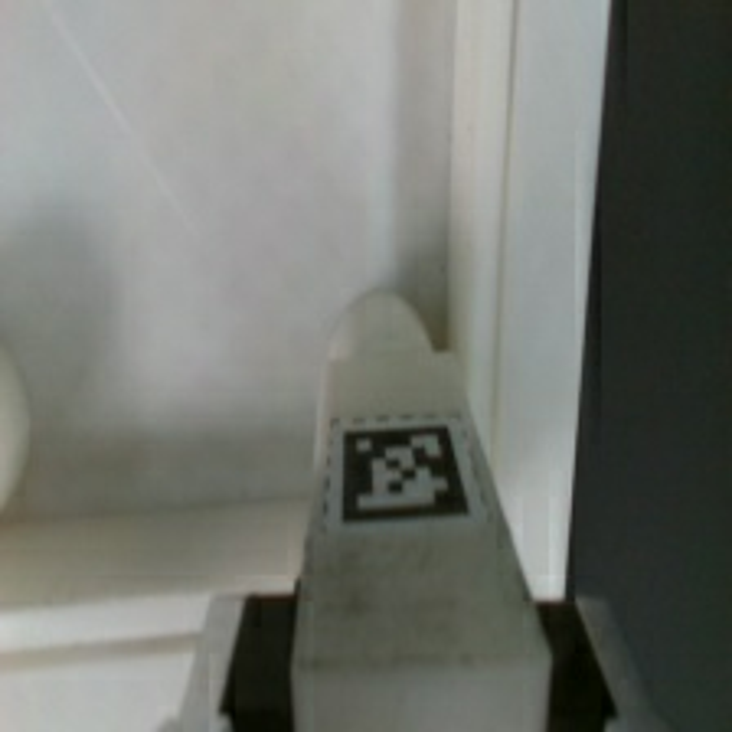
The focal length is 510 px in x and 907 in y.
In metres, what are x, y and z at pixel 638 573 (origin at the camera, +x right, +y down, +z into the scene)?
(0.091, 0.041, 0.176)

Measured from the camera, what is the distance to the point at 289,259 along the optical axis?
0.143m

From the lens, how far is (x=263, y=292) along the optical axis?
0.144 m

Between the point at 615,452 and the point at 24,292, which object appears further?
the point at 615,452

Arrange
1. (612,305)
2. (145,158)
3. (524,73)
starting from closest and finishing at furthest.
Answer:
(524,73) < (145,158) < (612,305)

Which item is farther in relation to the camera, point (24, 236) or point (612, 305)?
point (612, 305)

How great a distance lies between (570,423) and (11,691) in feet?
0.485

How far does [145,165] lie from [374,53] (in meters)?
0.062

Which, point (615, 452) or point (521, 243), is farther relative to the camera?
point (615, 452)

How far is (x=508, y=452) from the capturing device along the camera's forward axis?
132 millimetres

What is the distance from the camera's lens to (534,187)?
0.120m

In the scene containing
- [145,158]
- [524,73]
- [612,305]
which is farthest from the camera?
[612,305]

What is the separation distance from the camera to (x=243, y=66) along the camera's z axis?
0.133 metres

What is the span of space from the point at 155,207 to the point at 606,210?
0.415 ft

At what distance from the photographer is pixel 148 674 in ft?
0.441

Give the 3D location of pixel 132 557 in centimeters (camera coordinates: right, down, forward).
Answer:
(-6.5, 3.0, 14.0)

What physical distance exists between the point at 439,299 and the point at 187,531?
8.1 centimetres

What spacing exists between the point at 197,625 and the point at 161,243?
58 millimetres

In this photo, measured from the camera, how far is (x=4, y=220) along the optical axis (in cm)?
13.4

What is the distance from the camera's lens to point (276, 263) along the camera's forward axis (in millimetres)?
143

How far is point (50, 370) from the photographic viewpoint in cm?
14.2

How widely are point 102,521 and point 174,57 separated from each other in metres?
0.077

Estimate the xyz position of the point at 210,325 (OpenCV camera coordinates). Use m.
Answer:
(-0.045, -0.006, 0.144)
